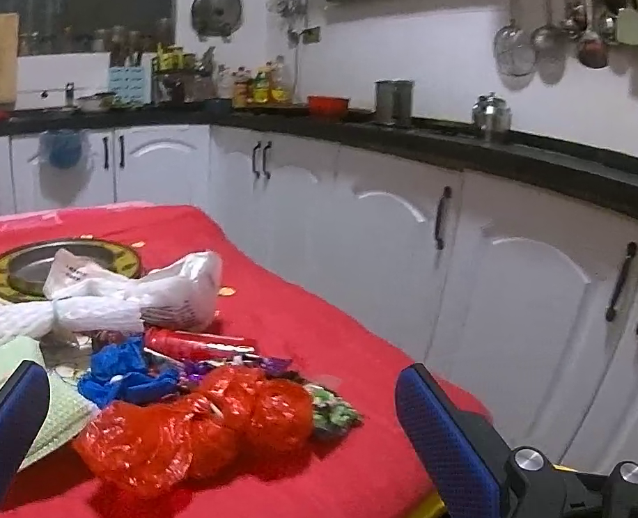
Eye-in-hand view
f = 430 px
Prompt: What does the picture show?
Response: A kitchen with white cabinets and a dark countertop, with plastic bags and other items on a red-covered table in front of a gripper.

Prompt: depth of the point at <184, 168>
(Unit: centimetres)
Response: 166.1

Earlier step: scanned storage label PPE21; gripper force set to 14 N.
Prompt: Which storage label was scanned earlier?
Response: PPE21

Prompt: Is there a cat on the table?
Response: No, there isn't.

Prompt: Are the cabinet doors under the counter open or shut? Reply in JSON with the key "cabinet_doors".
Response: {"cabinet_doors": "shut"}

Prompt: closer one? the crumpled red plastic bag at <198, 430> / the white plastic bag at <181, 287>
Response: crumpled red plastic bag

